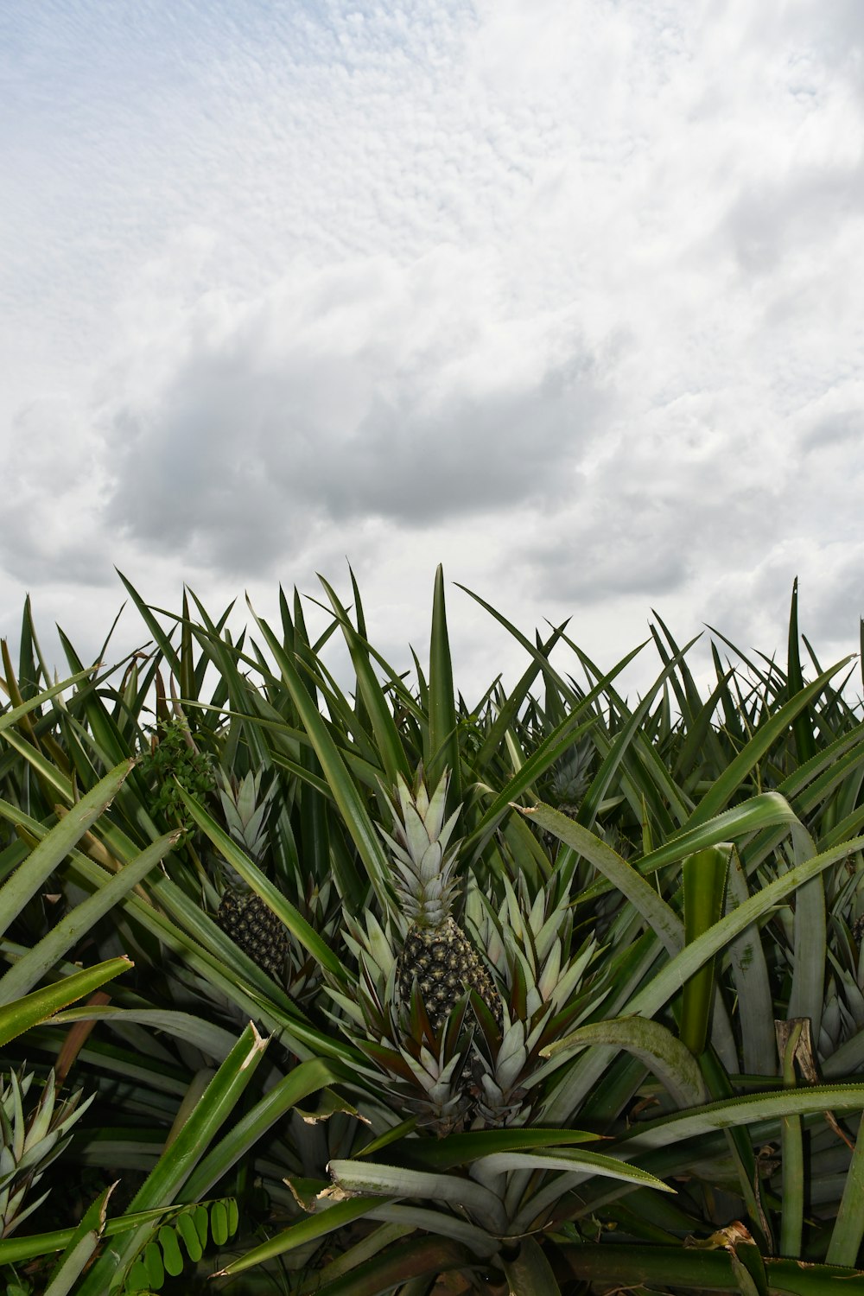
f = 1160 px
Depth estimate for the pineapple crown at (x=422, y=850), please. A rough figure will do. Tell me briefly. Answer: It's about 1.2 meters away.
